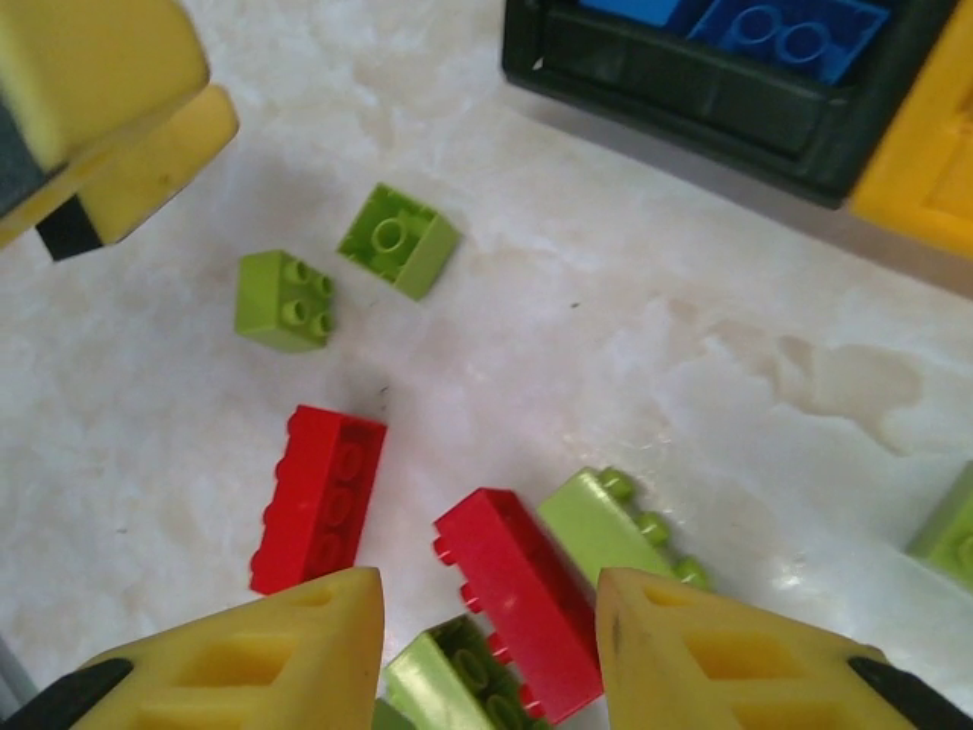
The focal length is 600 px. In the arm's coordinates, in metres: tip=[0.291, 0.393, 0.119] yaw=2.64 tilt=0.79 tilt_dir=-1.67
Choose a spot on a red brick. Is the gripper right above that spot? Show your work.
Red brick: pixel (517, 599)
Going straight down, the gripper lands at: (590, 569)
Error right in the image ≈ -0.020 m
Error up in the image ≈ -0.009 m
Image right, in the arm's axes = (cos(yaw), sin(yaw)) = (cos(2.64), sin(2.64)) = (-0.877, 0.481)
Image up, in the arm's axes = (-sin(yaw), cos(yaw)) = (-0.481, -0.877)
Move = error right * image right + error up * image up = -0.020 * (-0.877, 0.481) + (-0.009) * (-0.481, -0.877) = (0.022, -0.002) m
Target = tip + move = (0.291, 0.393) + (0.022, -0.002) = (0.313, 0.391) m
Distance to move = sqrt(0.022^2 + (-0.002)^2) = 0.022 m
Lined up (within 0.02 m)? 0.022 >= 0.02, so no
